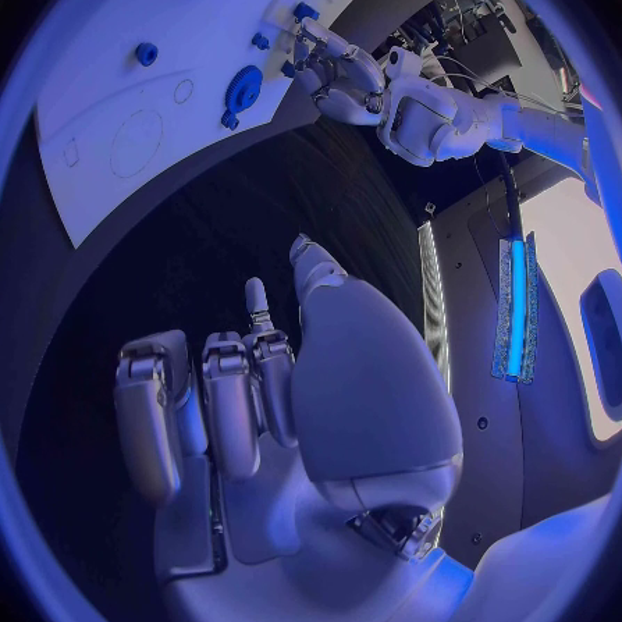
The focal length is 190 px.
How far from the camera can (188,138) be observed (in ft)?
0.569

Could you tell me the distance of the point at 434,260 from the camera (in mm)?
2091

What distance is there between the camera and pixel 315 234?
0.829 meters

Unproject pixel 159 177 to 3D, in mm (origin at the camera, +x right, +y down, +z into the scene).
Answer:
(-209, -148, 184)

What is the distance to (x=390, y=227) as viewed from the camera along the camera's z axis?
168.5 centimetres

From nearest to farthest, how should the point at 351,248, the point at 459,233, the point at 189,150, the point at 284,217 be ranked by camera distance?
the point at 189,150 < the point at 284,217 < the point at 351,248 < the point at 459,233

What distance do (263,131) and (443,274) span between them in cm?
223.7

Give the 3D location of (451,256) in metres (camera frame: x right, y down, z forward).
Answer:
(1.717, -0.539, 1.893)

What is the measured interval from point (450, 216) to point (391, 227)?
58.25 inches

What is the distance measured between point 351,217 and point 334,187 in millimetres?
194

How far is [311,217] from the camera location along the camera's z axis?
839 millimetres

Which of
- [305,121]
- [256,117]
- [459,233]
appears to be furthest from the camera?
[459,233]

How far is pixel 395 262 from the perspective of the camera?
149.8 centimetres

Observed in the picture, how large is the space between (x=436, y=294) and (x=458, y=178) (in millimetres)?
1691

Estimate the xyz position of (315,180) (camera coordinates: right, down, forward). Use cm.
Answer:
(2.3, -58.7, 96.1)

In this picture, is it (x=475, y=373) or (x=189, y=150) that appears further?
(x=475, y=373)

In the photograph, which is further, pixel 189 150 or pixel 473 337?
pixel 473 337

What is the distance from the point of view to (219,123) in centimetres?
20.3

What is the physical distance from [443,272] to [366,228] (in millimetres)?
1330

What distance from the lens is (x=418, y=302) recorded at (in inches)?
65.76

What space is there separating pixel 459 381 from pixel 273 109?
1.710 meters

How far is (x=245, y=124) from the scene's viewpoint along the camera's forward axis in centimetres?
26.6
